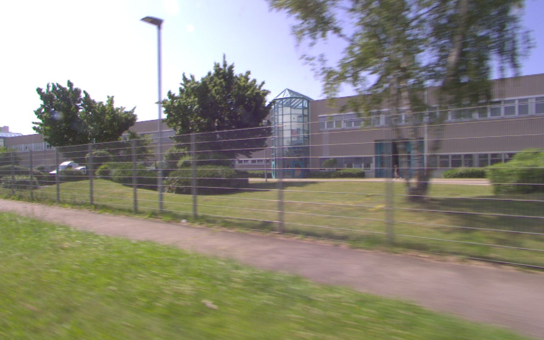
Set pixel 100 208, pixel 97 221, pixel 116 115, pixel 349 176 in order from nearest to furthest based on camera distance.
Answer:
pixel 97 221
pixel 100 208
pixel 116 115
pixel 349 176

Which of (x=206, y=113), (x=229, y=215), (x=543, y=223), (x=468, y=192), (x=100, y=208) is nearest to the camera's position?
(x=543, y=223)

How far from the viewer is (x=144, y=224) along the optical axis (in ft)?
27.7

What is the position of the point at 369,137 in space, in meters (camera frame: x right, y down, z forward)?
(12.36, -3.97, 43.87)

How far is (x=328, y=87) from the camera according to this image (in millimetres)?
8930

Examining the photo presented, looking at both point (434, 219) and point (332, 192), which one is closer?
point (434, 219)

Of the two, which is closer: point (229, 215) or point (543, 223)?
point (543, 223)

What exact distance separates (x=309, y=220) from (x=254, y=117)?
18.9 metres

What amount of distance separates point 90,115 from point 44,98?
361cm

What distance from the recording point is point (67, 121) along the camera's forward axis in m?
27.8

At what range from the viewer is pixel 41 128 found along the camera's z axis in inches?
1108

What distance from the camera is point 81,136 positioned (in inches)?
1123

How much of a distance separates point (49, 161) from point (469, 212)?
13970 mm

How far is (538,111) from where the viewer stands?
40975mm

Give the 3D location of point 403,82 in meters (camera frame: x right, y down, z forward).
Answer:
(3.08, -1.96, 8.10)

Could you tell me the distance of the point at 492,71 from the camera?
6663 mm

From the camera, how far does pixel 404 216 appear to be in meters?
7.04

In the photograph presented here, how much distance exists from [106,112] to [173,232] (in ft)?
81.2

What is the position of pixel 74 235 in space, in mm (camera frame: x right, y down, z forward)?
(-3744, 1192, 6584)

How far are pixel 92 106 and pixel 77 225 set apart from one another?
25.0 metres

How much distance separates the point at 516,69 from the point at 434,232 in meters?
3.82

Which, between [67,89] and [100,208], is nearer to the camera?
[100,208]

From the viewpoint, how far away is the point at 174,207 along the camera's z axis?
1014cm
